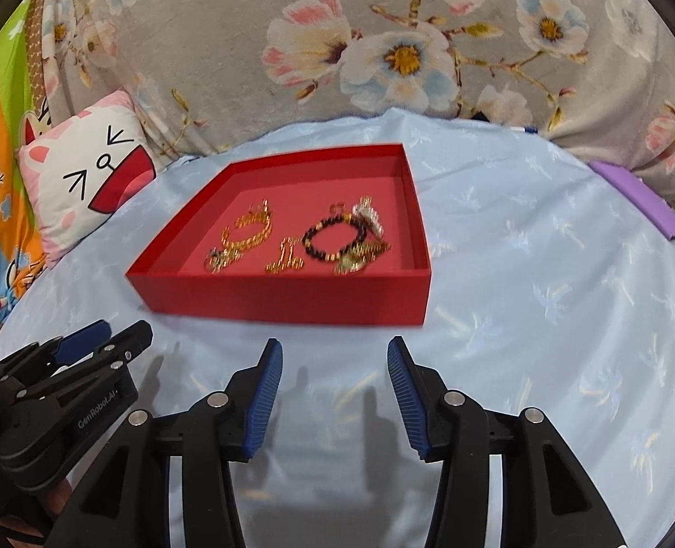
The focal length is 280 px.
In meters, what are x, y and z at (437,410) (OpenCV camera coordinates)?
(0.030, 0.041, 0.074)

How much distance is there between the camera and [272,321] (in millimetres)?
197

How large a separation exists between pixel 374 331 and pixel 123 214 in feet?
1.84

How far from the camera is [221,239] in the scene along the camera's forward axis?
0.938 feet

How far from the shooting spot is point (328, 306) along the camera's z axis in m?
0.17

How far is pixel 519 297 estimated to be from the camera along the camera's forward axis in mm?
184

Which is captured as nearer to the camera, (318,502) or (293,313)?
(318,502)

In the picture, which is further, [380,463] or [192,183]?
[192,183]

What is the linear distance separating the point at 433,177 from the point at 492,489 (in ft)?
1.11

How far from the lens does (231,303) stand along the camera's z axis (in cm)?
18.8

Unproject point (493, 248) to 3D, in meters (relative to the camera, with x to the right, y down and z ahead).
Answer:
(0.141, -0.023, 0.225)

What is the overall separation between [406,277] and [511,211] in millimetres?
214

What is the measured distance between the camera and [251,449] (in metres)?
0.06

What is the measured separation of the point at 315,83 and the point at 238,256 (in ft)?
1.32

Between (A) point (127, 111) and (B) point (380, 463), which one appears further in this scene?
(A) point (127, 111)

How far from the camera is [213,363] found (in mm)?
177

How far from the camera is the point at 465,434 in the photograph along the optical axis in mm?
60
